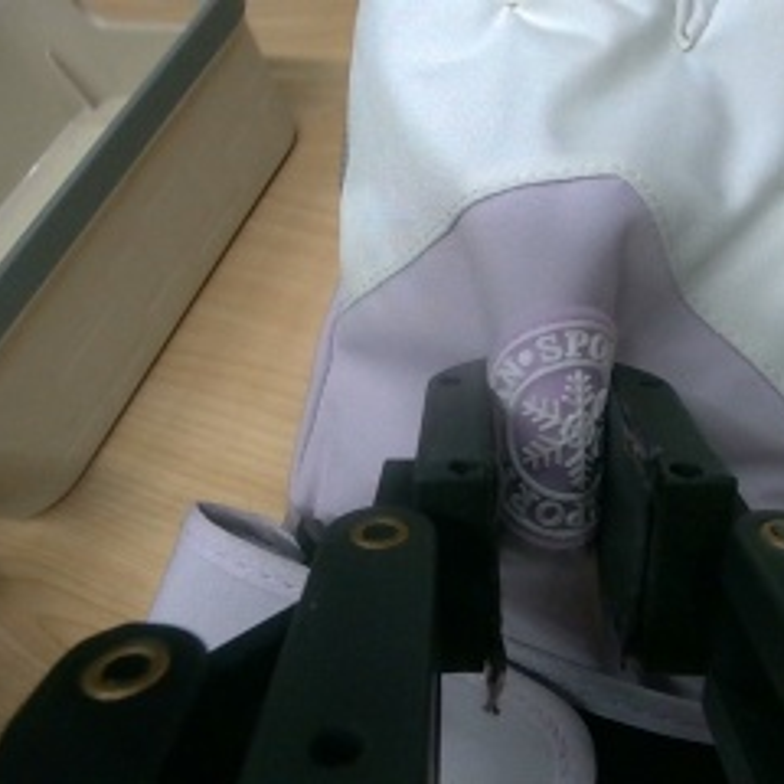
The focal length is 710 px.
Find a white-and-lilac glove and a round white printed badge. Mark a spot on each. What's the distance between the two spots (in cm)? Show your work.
White-and-lilac glove: at (664, 197), depth ≈ 9.2 cm
Round white printed badge: at (556, 429), depth ≈ 9.1 cm
Gap across the image ≈ 3.3 cm
Depth gap = 9.2 - 9.1 = 0.1 cm
Straight-line distance = √(gap across the image² + depth gap²) = √(3.3² + 0.1²) = 3.3 cm
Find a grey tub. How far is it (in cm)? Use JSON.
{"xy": [27, 246], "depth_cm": 25.3}
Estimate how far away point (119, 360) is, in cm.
30.8
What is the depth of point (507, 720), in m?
0.081
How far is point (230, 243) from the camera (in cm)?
35.7
